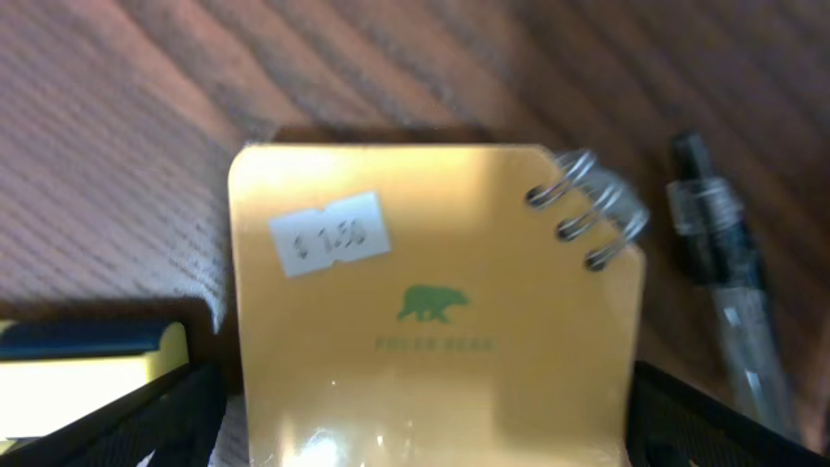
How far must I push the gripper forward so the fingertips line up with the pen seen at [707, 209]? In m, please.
0.009 m.
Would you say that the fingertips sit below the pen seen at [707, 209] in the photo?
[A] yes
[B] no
[A]
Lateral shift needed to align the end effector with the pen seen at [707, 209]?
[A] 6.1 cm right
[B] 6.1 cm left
[A]
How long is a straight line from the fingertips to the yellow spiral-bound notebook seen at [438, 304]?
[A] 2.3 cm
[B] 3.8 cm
[A]
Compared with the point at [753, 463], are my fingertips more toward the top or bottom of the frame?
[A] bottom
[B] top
[B]
